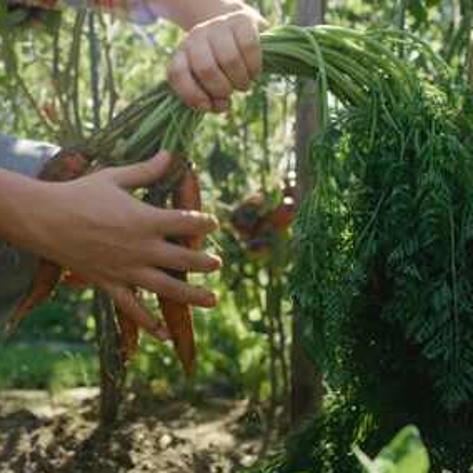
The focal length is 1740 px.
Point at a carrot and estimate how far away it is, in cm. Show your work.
Position in the image: (167, 305)
Edge pixels: (187, 164), (187, 375)
Size in the image = 375 − 164 = 211 px
True size ≈ 18.1 cm
Distance = focal length × true size / size in the image = 1740 × 18.1 / 211 = 149.3 cm
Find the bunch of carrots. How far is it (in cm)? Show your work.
Position in the image: (175, 189)
Edge pixels: (125, 358), (145, 95)
Size in the image = √((145 − 125)² + (358 − 95)²) = 264 px
True size ≈ 22.7 cm
Distance = focal length × true size / size in the image = 1740 × 22.7 / 264 = 149.6 cm
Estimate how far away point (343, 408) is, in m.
1.478
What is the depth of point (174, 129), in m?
1.471
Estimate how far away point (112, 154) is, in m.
1.502
